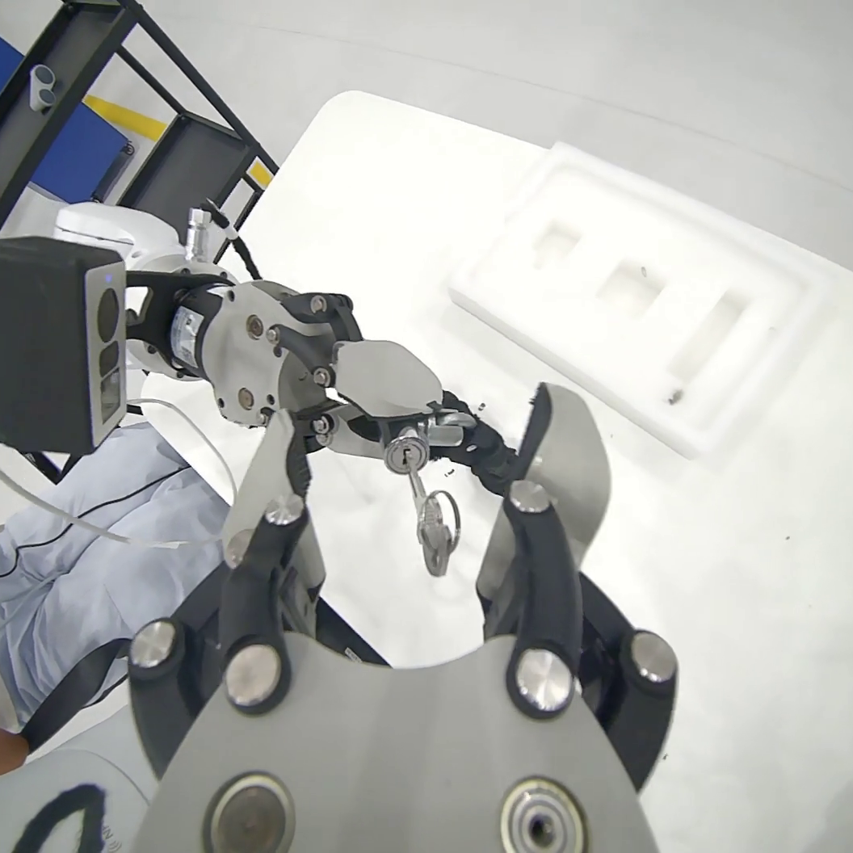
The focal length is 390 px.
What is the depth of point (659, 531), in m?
0.360
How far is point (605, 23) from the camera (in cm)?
115.7
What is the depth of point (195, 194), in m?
0.982
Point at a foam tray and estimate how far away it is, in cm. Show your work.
Location: (636, 372)
Endpoints: (518, 201), (781, 377)
Size in the image = √((781 − 518)² + (377 − 201)²) = 316 px
True size ≈ 32.0 cm
Distance = focal length × true size ÷ size in the image = 390 × 32.0 ÷ 316 = 39.5 cm
